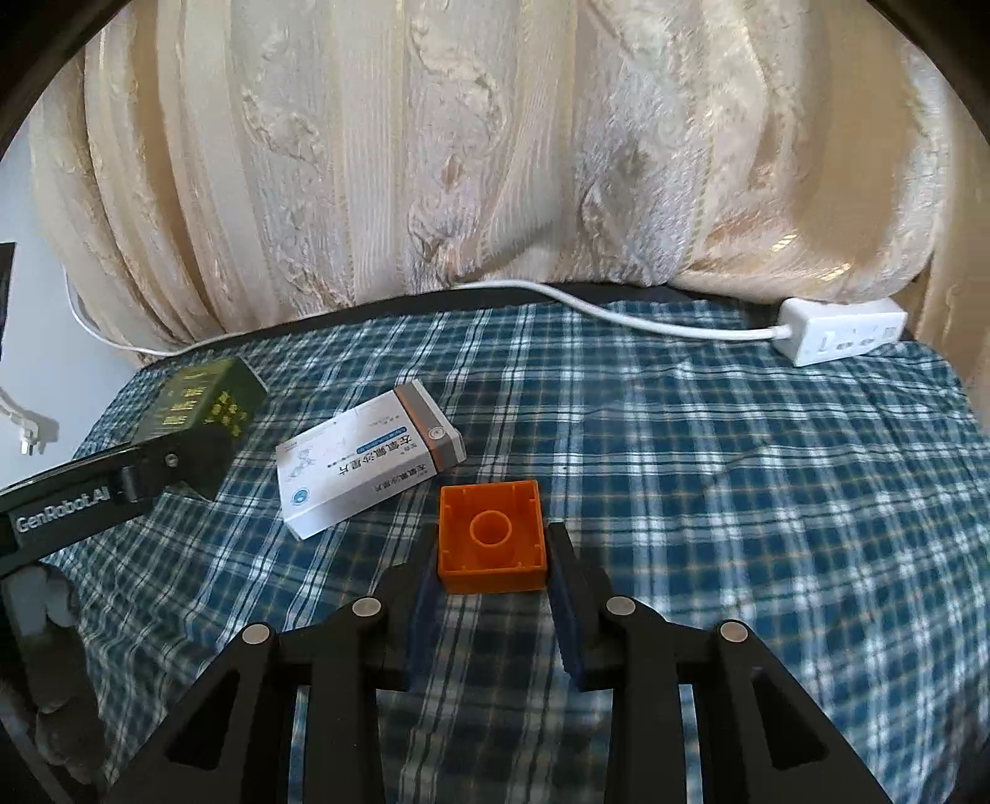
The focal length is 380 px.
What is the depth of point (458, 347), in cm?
28.6
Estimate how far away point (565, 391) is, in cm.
23.2
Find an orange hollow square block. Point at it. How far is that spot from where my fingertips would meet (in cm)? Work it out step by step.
Where the fingertips would meet: pixel (500, 540), depth ≈ 12.9 cm
Orange hollow square block: pixel (493, 548), depth ≈ 10.1 cm
Ahead = object depth - fingertip depth = 10.1 - 12.9 = -2.8 cm
Right of the fingertips ≈ -0.2 cm
Down from the fingertips ≈ -0.6 cm
Total distance = sqrt(ahead^2 + right^2 + down^2) = sqrt((-2.8)^2 + (-0.2)^2 + (-0.6)^2) = 2.9 cm
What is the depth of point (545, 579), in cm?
10.2
